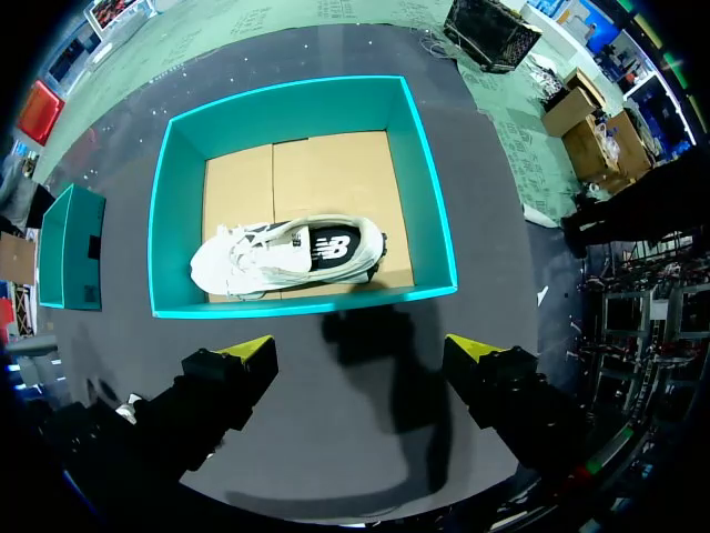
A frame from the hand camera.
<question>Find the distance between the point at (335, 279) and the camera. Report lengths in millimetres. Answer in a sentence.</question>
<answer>The camera is separated from the point at (335, 279) by 293 mm.</answer>
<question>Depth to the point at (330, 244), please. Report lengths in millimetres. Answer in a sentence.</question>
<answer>In this image, the depth of the point at (330, 244) is roughly 318 mm.</answer>
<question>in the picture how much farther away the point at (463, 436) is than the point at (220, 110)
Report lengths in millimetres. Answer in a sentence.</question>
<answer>The depth offset of the point at (463, 436) relative to the point at (220, 110) is 80 mm.</answer>
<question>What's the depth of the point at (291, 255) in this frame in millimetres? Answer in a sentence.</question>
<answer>From the viewpoint of this photo, the point at (291, 255) is 269 mm away.</answer>
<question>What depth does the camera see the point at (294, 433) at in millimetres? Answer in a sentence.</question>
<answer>In this image, the depth of the point at (294, 433) is roughly 320 mm.</answer>
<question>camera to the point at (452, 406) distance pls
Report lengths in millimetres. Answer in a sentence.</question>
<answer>Looking through the camera, the point at (452, 406) is about 346 mm away.</answer>
